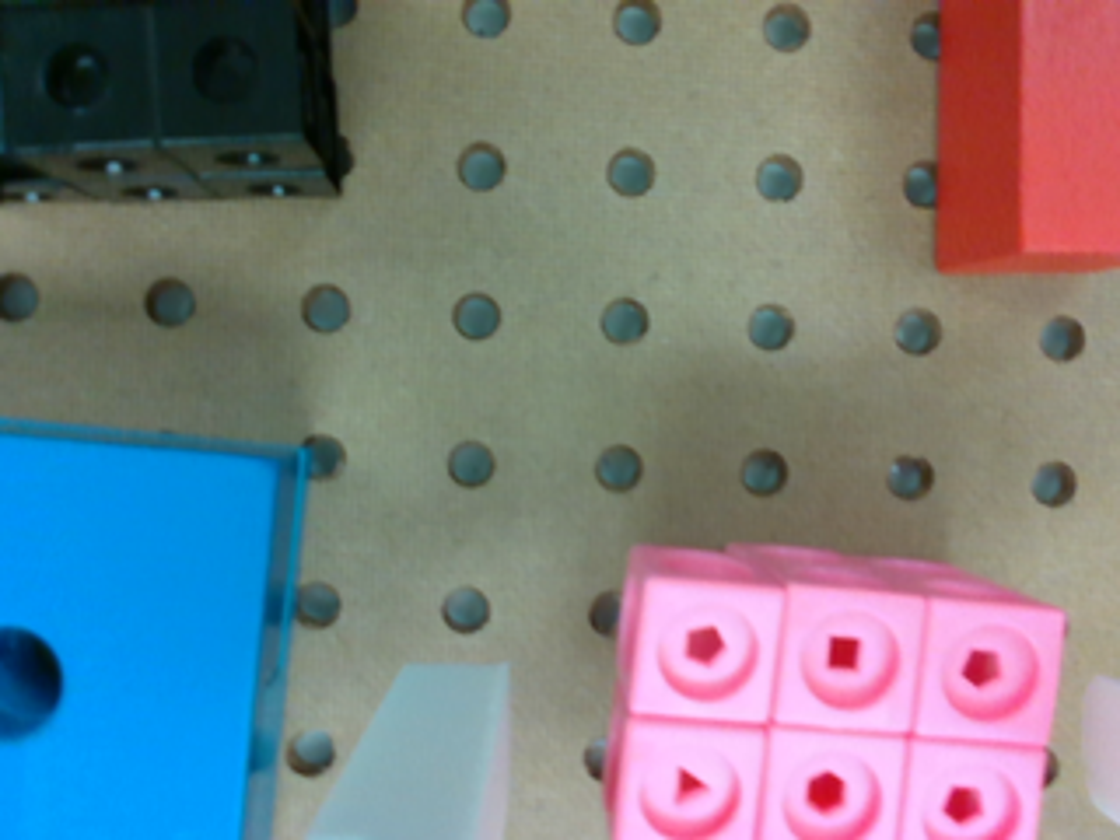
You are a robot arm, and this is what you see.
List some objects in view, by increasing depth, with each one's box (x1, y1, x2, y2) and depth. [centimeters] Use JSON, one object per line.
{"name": "black block", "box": [0, 0, 350, 200], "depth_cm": 14.1}
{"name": "pink block", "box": [609, 718, 766, 840], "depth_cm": 15.0}
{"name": "pink block", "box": [620, 546, 784, 724], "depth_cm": 15.2}
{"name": "pink block", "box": [732, 546, 924, 732], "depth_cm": 15.2}
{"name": "blue block", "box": [0, 424, 308, 840], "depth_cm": 15.2}
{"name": "pink block", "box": [760, 728, 906, 840], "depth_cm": 15.3}
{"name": "pink block", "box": [892, 560, 1068, 746], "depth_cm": 15.3}
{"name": "pink block", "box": [900, 738, 1046, 840], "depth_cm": 15.6}
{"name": "red block", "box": [938, 0, 1120, 273], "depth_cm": 15.7}

